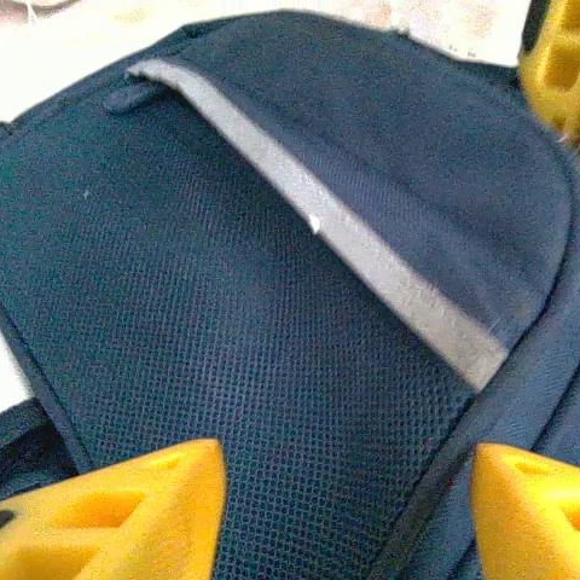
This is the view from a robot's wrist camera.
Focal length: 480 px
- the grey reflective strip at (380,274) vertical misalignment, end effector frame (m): up by 0.023
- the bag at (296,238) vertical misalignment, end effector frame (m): up by 0.023
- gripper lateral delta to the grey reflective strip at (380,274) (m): right by 0.008
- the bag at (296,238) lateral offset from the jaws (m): left by 0.016
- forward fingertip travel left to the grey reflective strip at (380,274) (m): 0.043
